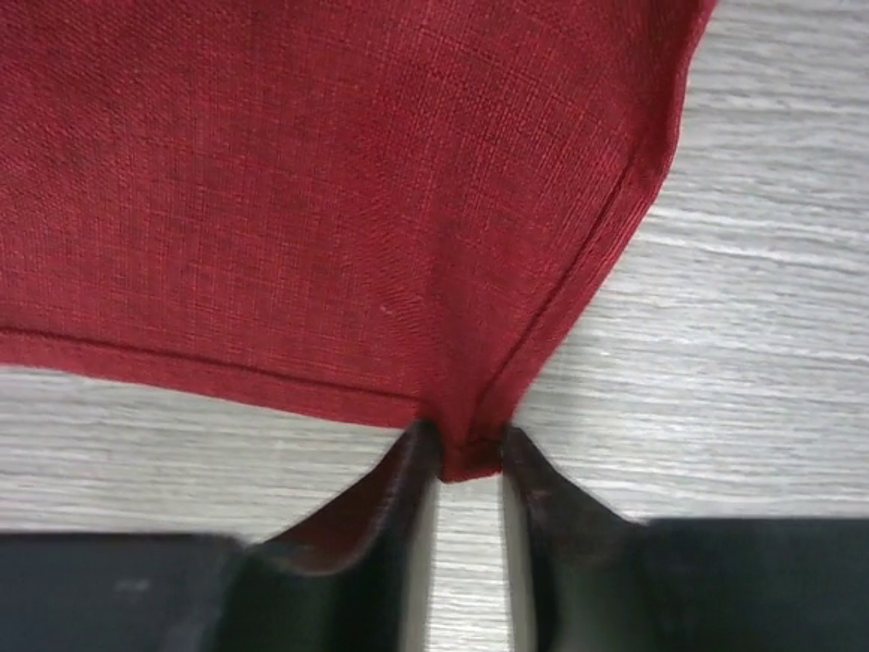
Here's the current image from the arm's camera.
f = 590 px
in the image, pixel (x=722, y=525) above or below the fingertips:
Below.
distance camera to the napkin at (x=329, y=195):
5.0 in.
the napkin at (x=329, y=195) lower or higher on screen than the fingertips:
Higher.
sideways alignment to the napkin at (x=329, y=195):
Left 1.1 in.
